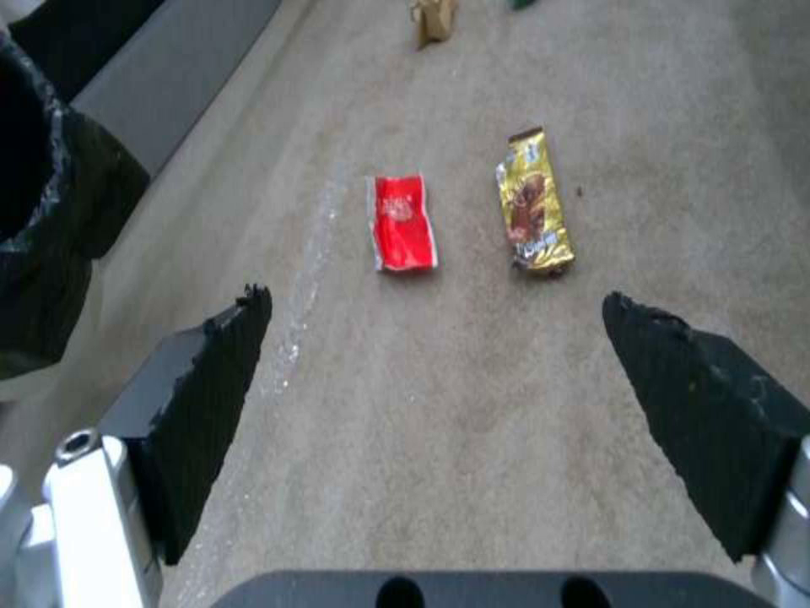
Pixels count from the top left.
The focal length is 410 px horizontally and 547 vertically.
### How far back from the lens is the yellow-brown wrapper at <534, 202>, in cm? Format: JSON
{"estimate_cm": 55.4}

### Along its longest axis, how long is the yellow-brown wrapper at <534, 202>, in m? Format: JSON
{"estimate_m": 0.203}

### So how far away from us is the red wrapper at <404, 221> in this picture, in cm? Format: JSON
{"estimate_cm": 57.3}

